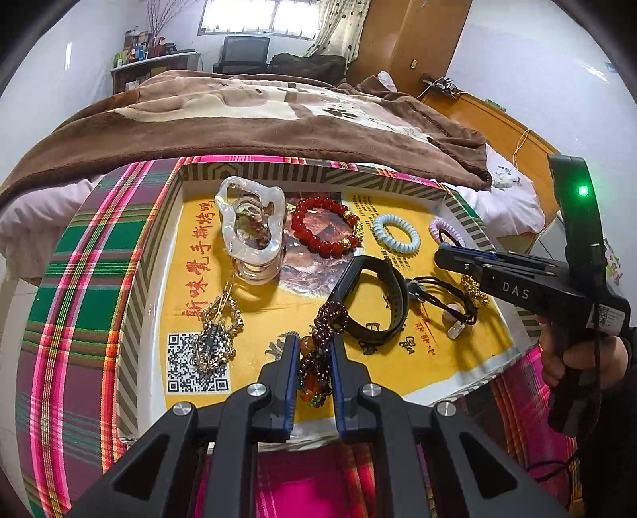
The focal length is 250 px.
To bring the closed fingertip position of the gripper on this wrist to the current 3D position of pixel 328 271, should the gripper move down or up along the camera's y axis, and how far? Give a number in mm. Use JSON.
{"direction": "up", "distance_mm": 40}

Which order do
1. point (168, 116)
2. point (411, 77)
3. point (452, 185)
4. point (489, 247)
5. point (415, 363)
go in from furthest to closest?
1. point (411, 77)
2. point (452, 185)
3. point (168, 116)
4. point (489, 247)
5. point (415, 363)

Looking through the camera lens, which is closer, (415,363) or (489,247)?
(415,363)

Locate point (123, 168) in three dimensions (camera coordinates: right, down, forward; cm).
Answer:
(-26.2, -15.0, 23.1)

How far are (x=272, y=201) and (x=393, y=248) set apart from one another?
4.67 inches

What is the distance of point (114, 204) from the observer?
18.8cm

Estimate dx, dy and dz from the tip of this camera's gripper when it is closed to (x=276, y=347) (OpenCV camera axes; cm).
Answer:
(-2.4, 0.6, 1.1)

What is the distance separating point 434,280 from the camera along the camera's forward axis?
201 mm

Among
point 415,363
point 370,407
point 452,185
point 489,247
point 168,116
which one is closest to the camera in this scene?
point 370,407

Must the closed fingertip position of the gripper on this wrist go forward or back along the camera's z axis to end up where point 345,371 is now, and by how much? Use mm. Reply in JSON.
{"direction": "back", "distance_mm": 41}

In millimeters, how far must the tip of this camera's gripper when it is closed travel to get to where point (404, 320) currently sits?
66

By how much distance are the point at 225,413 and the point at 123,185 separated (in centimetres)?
29.2

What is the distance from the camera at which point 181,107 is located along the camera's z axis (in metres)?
0.461

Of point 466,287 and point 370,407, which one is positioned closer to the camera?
point 370,407

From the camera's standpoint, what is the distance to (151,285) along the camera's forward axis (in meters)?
0.133

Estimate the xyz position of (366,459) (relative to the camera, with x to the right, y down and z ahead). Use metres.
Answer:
(0.029, 0.104, 0.111)

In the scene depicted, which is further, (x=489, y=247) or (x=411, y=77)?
(x=411, y=77)

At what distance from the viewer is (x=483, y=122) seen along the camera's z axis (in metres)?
1.090

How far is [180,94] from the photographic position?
1.843 feet

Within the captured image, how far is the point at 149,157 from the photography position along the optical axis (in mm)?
303

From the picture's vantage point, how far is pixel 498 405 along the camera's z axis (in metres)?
0.143

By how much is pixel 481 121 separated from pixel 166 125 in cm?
176.2

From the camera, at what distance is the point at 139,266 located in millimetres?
118

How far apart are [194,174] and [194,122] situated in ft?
1.281

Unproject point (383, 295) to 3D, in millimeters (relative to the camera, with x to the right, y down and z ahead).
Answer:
(52, 13, 185)

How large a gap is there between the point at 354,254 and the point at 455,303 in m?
0.106

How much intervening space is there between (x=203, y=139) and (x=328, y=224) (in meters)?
0.352
